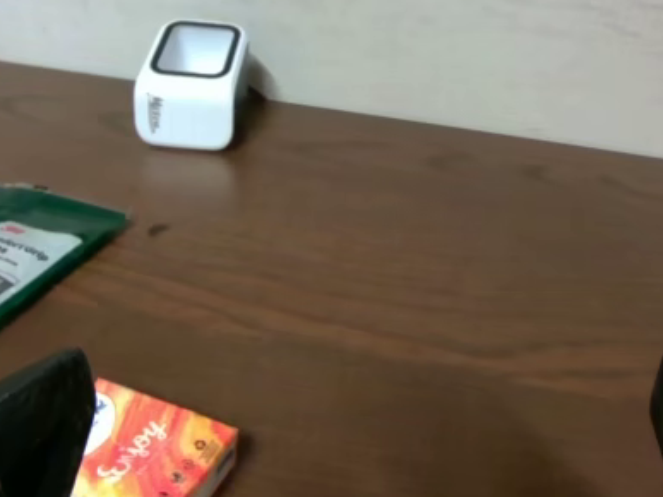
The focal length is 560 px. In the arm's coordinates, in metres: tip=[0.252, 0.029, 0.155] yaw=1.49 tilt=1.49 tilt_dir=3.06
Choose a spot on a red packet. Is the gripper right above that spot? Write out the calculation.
Red packet: at (160, 449)
Where the gripper would land: below the picture
Offset right in the picture ≈ -0.076 m
Offset up in the picture ≈ 0.077 m
Picture right, in the arm's axes = (cos(yaw), sin(yaw)) = (cos(1.49), sin(1.49)) = (0.081, 0.997)
Picture up, in the arm's axes = (-sin(yaw), cos(yaw)) = (-0.997, 0.081)
Move = offset right * picture right + offset up * picture up = -0.076 * (0.081, 0.997) + 0.077 * (-0.997, 0.081) = (-0.083, -0.070) m
New position = tip + move = (0.252, 0.029) + (-0.083, -0.070) = (0.169, -0.041) m
Length of the move = sqrt((-0.083)^2 + (-0.070)^2) = 0.109 m
Lined up (within 0.02 m)? 0.109 >= 0.02, so no
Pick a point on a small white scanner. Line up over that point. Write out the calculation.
Small white scanner: at (191, 81)
Where the gripper would land: below the picture
Offset right in the picture ≈ -0.153 m
Offset up in the picture ≈ 0.403 m
Picture right, in the arm's axes = (cos(yaw), sin(yaw)) = (cos(1.49), sin(1.49)) = (0.081, 0.997)
Picture up, in the arm's axes = (-sin(yaw), cos(yaw)) = (-0.997, 0.081)
Move = offset right * picture right + offset up * picture up = -0.153 * (0.081, 0.997) + 0.403 * (-0.997, 0.081) = (-0.414, -0.120) m
New position = tip + move = (0.252, 0.029) + (-0.414, -0.120) = (-0.162, -0.091) m
Length of the move = sqrt((-0.414)^2 + (-0.120)^2) = 0.431 m
Lined up already (within 0.02 m)? 0.431 >= 0.02, so no
